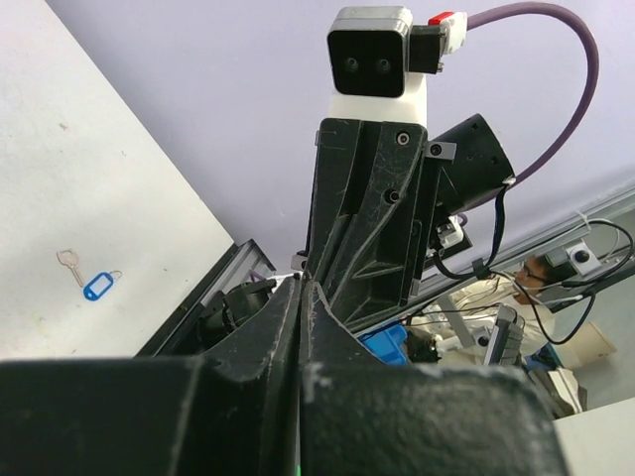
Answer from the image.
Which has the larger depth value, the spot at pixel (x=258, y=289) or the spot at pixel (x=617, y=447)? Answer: the spot at pixel (x=617, y=447)
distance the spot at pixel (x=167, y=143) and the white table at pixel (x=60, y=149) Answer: roughly 27.3 cm
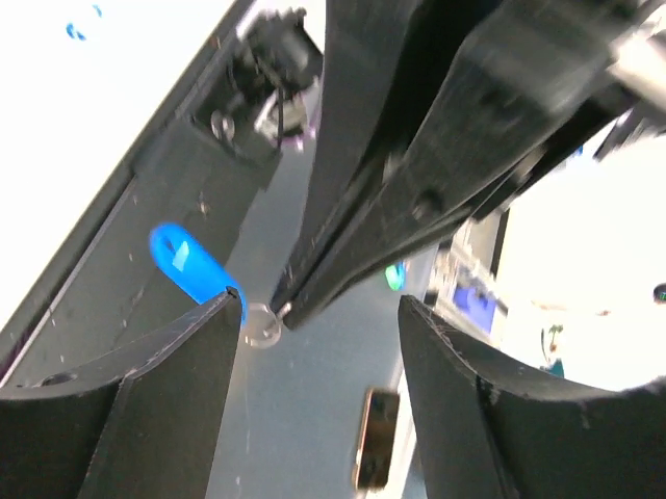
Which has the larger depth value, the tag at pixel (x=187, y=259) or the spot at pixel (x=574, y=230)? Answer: the spot at pixel (x=574, y=230)
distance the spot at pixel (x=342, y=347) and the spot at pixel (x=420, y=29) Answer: roughly 55.6 cm
